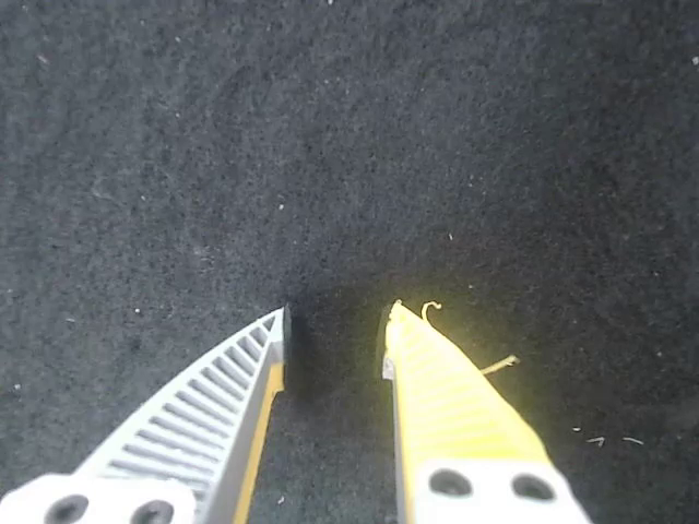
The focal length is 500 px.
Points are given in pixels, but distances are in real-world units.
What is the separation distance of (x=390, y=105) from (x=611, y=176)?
0.053m

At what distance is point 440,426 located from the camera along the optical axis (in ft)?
0.279

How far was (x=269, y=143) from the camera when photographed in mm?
114

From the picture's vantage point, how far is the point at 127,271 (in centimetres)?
11.9

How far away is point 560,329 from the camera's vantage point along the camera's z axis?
119 millimetres

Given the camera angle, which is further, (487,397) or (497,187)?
(497,187)

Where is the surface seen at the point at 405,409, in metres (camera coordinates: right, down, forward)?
(0.012, 0.028, 0.089)

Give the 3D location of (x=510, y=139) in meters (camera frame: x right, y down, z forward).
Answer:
(0.040, -0.026, 0.114)

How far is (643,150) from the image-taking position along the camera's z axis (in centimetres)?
11.3

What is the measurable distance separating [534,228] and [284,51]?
0.070 metres

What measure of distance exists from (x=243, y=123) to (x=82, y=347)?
0.221ft

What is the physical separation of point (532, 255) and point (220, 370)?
0.075 meters

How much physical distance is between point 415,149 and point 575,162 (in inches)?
1.43

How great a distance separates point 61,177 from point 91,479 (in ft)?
0.245

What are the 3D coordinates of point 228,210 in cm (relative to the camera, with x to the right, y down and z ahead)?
(-2.5, -1.0, 11.7)

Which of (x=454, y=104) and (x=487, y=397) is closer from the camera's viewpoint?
(x=487, y=397)

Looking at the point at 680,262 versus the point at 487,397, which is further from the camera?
the point at 680,262

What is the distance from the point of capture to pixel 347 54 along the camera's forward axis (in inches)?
4.39

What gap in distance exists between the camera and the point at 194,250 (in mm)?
118

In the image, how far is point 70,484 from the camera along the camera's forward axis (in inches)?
2.74

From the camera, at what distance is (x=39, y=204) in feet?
0.388
